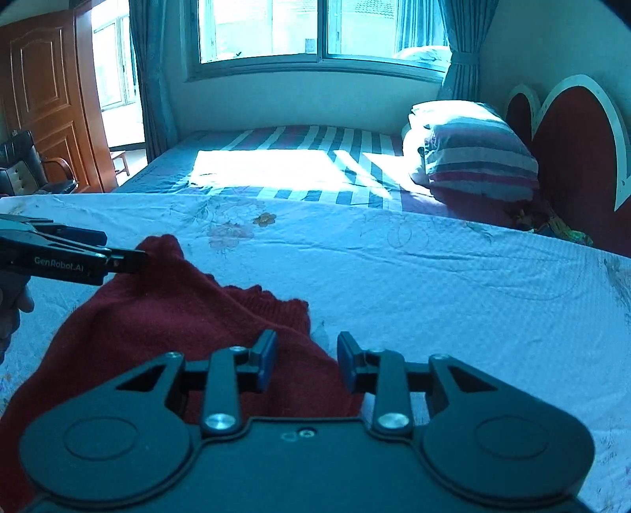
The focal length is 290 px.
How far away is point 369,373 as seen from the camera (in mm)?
94

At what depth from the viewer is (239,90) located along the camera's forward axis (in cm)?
151.4

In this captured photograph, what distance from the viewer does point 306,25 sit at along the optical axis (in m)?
1.330

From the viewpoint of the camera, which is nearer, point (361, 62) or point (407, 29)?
point (361, 62)

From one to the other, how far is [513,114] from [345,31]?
1.414 meters

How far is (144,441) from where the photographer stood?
0.047 meters

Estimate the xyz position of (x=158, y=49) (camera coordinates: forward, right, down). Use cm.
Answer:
(124.7, -92.7, -134.9)

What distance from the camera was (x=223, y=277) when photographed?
276 millimetres

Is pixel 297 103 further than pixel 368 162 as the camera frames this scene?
Yes

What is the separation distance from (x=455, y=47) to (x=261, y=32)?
3.802 feet

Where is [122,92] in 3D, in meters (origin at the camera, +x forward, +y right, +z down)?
(2.829, -2.508, -2.376)

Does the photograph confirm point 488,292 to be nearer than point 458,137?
Yes

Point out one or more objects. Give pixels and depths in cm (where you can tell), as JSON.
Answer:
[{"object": "dark red knitted garment", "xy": [166, 316], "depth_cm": 15.7}, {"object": "floral white sheet", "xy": [434, 284], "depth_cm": 26.4}, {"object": "wooden wardrobe", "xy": [51, 103]}]

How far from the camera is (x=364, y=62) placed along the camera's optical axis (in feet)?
4.410

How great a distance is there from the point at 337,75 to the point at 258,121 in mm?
556

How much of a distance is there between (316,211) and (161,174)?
3.576ft

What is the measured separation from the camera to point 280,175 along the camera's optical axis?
1074 millimetres

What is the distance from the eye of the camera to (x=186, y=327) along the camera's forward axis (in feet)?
0.499
